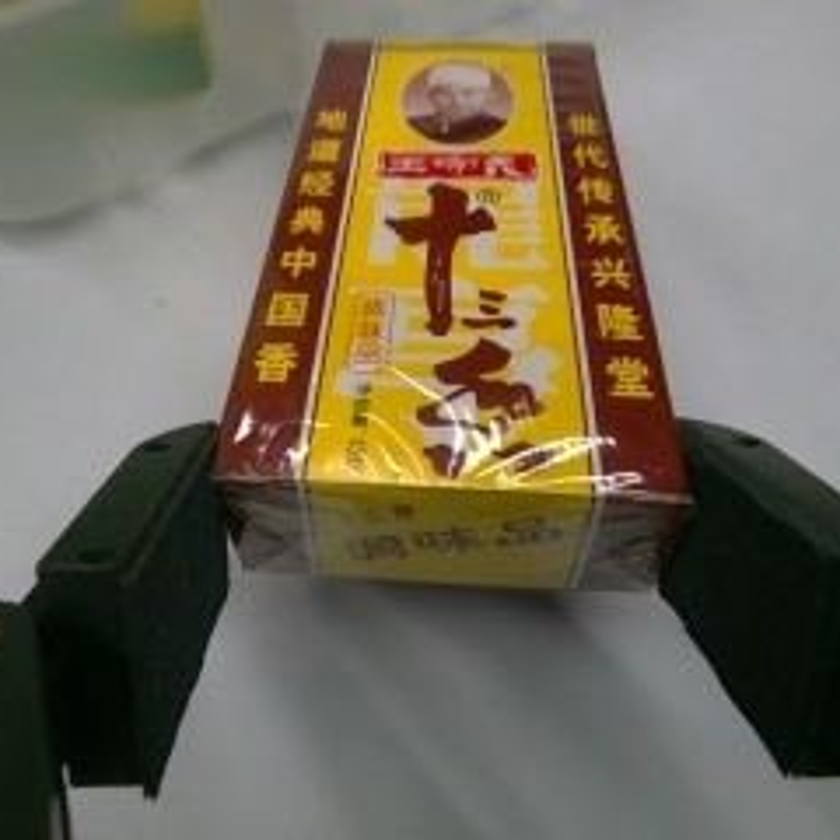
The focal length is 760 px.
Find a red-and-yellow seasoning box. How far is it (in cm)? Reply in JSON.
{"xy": [449, 446], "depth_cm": 8.4}
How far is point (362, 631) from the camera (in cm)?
12.2
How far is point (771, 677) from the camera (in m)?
0.073
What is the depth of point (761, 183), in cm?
17.4
